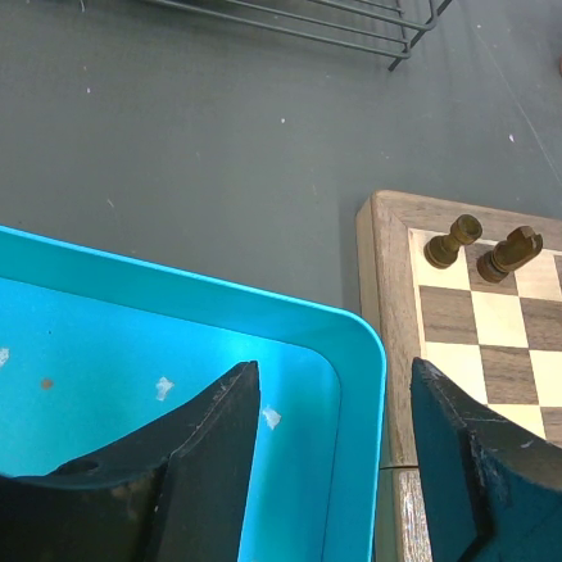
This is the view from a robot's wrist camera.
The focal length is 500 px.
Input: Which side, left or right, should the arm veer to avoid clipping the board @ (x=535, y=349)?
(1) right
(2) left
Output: (2)
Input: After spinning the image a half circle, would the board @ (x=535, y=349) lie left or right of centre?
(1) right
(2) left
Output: (2)
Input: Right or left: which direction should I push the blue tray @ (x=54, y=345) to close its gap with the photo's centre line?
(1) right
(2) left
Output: (1)
